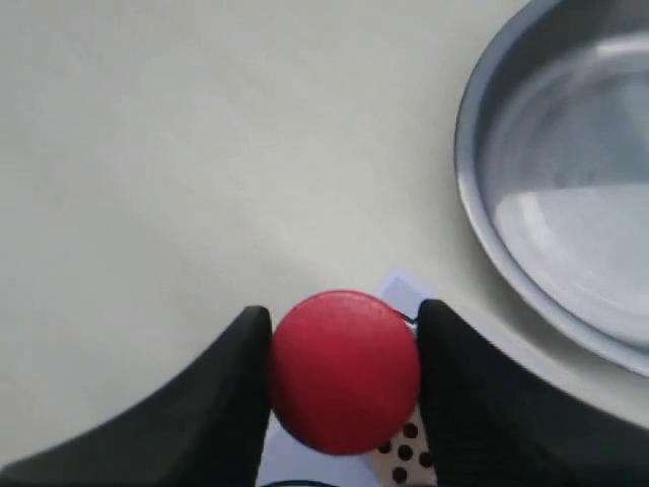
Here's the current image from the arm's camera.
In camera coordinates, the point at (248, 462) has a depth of 9 centimetres.
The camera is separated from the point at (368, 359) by 10 centimetres.
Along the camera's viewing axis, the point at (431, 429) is 11 centimetres out.
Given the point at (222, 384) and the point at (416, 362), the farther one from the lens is the point at (416, 362).
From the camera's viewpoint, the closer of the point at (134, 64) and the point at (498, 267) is the point at (498, 267).
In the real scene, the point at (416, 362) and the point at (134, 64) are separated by 27 centimetres, point to point.
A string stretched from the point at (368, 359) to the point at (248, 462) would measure 3 centimetres.
